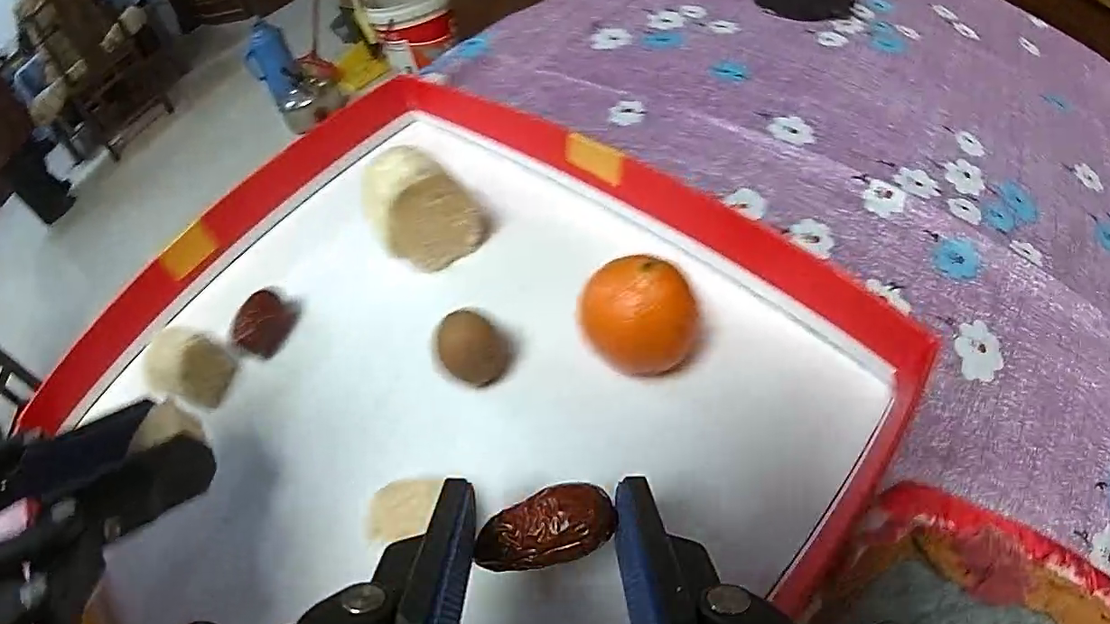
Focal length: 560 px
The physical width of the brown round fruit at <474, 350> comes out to 24 mm.
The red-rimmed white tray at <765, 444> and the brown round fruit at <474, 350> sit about 88 mm from each other.
